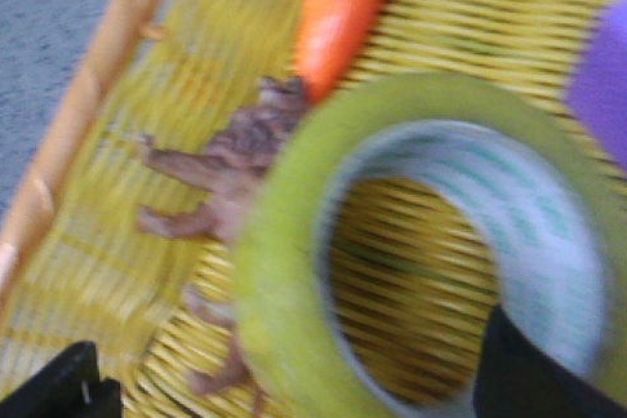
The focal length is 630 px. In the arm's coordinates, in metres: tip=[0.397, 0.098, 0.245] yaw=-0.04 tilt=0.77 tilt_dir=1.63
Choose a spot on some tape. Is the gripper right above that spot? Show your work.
Tape: pixel (298, 302)
Spot straight below the gripper: (313, 407)
Offset right in the picture ≈ -0.003 m
Offset up in the picture ≈ 0.024 m
Picture right, in the arm's axes = (cos(yaw), sin(yaw)) = (cos(-0.04), sin(-0.04)) = (0.999, -0.040)
Picture up, in the arm's axes = (-sin(yaw), cos(yaw)) = (0.040, 0.999)
Move = offset right * picture right + offset up * picture up = -0.003 * (0.999, -0.040) + 0.024 * (0.040, 0.999) = (-0.002, 0.024) m
Target = tip + move = (0.397, 0.098) + (-0.002, 0.024) = (0.395, 0.122) m
Distance to move = sqrt((-0.002)^2 + 0.024^2) = 0.024 m
Lined up (within 0.02 m)? 0.024 >= 0.02, so no
